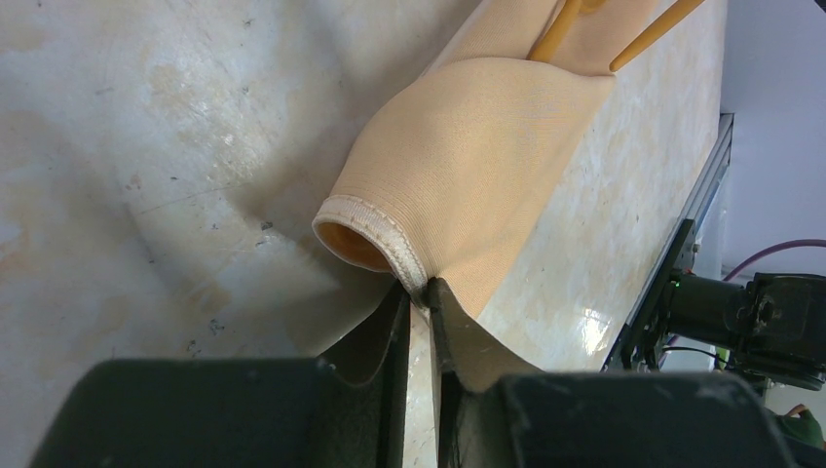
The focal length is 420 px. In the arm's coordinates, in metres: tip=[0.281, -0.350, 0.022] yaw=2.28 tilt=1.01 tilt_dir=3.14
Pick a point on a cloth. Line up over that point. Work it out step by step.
Cloth: at (463, 150)
Spot straight below the gripper: (405, 284)
Offset right in the image: about 0.006 m
Offset up in the image: about 0.049 m
Image right, in the arm's axes = (cos(yaw), sin(yaw)) = (cos(2.28), sin(2.28)) = (-0.651, 0.759)
Image up, in the arm's axes = (-sin(yaw), cos(yaw)) = (-0.759, -0.651)
Move = offset right * image right + offset up * image up = 0.006 * (-0.651, 0.759) + 0.049 * (-0.759, -0.651) = (-0.041, -0.027) m
Target = tip + move = (0.281, -0.350) + (-0.041, -0.027) = (0.240, -0.377) m
Distance to move = sqrt((-0.041)^2 + (-0.027)^2) = 0.049 m
Lined up to begin with (within 0.02 m)? 0.049 >= 0.02, so no
